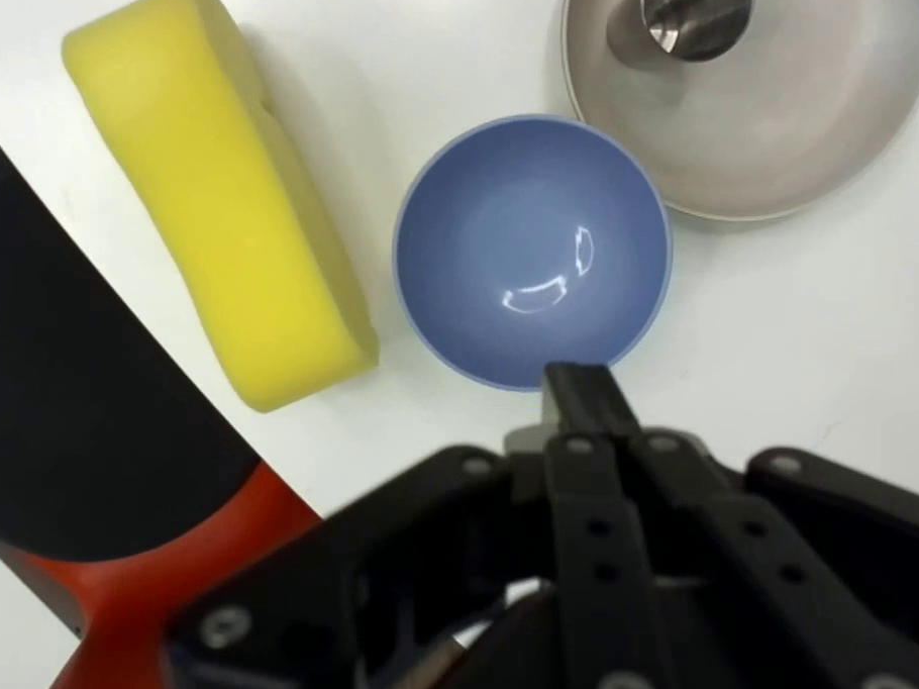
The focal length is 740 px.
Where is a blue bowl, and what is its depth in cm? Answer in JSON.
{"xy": [532, 227], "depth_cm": 46.1}
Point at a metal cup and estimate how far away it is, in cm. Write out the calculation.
Position in the image: (681, 18)
Opposite edges: (609, 20), (748, 20)
Size in pixels = 748 - 609 = 139 px
Actual size ≈ 8.0 cm
Depth = focal length · actual size / size in pixels = 740 · 8.0 / 139 = 42.6 cm
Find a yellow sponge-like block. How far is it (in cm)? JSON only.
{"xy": [165, 74], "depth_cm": 34.6}
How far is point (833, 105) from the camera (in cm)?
47.3
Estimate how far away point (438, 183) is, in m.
0.420
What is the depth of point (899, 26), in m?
0.451
